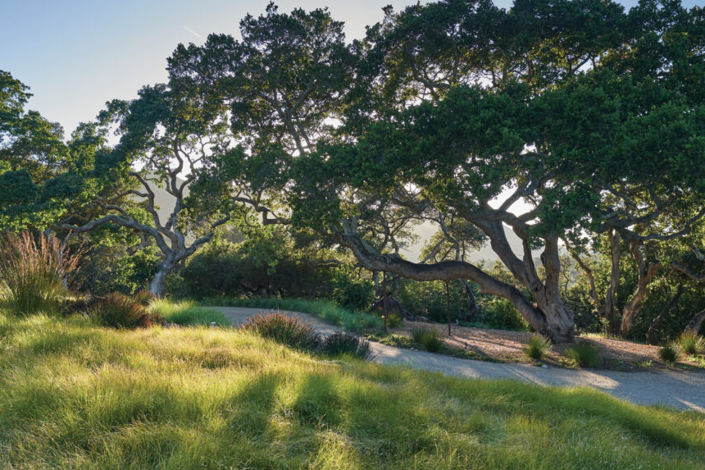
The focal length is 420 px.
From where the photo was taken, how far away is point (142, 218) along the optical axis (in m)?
18.2

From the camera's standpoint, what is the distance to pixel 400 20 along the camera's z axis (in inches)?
445

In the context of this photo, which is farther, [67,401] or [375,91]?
[375,91]

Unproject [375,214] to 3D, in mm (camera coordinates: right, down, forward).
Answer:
(764, -684, 14043)

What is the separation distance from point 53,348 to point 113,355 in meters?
0.76

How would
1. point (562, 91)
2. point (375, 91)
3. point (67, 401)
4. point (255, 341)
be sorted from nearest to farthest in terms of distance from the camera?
point (67, 401)
point (255, 341)
point (562, 91)
point (375, 91)

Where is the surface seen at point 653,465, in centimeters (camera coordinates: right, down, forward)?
(207, 159, 295)

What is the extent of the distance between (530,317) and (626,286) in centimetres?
832

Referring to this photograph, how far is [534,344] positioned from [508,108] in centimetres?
509

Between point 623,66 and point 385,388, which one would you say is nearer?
point 385,388

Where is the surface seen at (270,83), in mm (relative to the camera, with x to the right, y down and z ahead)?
(-2427, -4480, 12231)

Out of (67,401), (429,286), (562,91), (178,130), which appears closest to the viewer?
(67,401)

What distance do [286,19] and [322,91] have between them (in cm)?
222

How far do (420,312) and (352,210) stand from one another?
9.17 m

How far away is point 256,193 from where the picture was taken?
1256cm

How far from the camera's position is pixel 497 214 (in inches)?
407

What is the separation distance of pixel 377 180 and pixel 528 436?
21.5 feet

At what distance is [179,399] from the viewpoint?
301 cm

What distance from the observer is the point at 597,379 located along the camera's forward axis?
758 cm

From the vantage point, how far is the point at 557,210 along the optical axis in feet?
26.0

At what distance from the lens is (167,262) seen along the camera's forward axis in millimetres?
17283

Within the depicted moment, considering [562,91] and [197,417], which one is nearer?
[197,417]

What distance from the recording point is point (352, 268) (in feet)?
56.0
